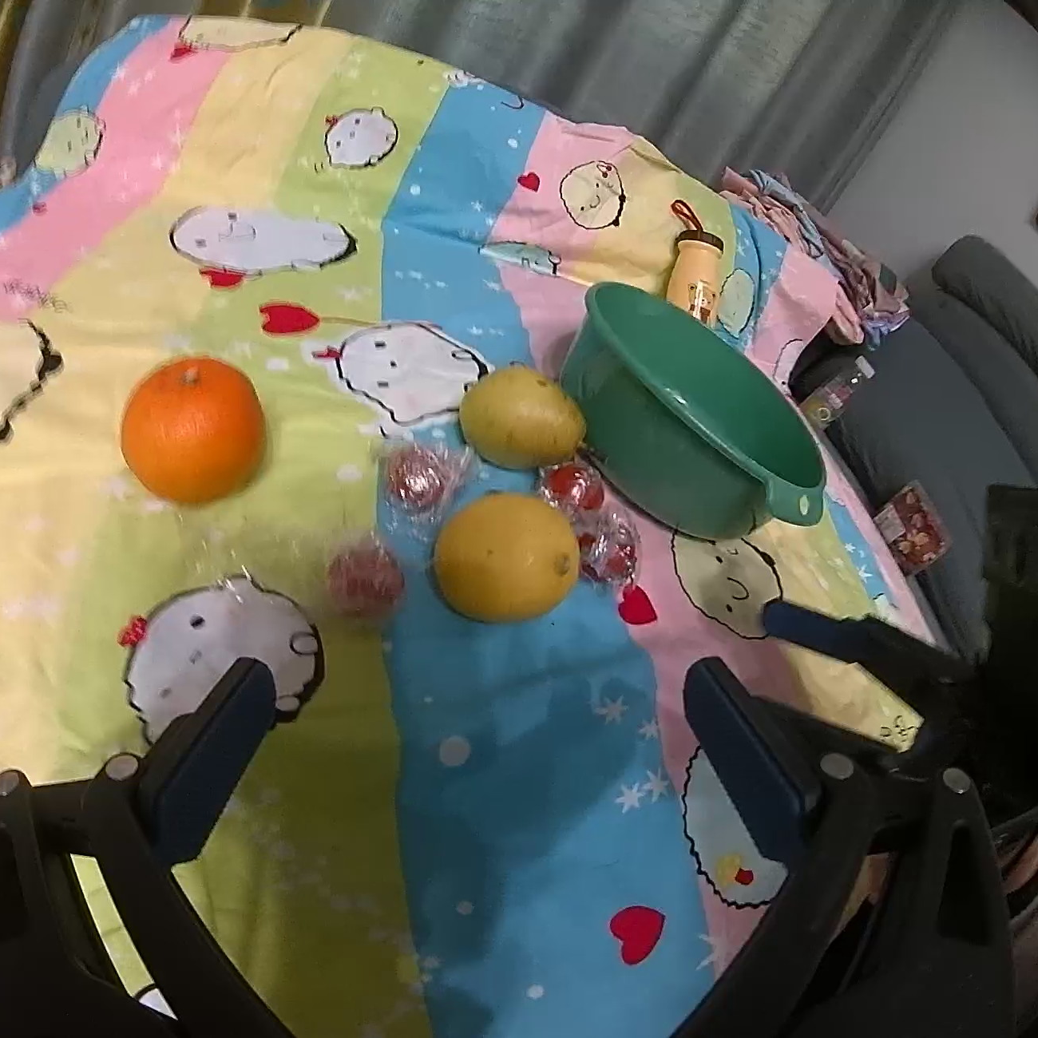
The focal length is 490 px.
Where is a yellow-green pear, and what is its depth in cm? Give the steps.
Location: (520, 415)
Edges: (463, 438), (573, 401)
Size in the image = sqrt((573 - 463)**2 + (438 - 401)**2) = 116 px
True size ~ 6.0 cm
Distance from the camera = focal length * true size / size in the image = 490 * 6.0 / 116 = 25.3 cm
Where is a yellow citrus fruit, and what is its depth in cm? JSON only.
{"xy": [506, 557], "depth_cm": 17.4}
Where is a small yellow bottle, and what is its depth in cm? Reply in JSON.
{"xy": [696, 271], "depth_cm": 51.6}
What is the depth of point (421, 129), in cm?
39.5
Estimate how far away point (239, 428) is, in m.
0.173
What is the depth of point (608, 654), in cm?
21.3
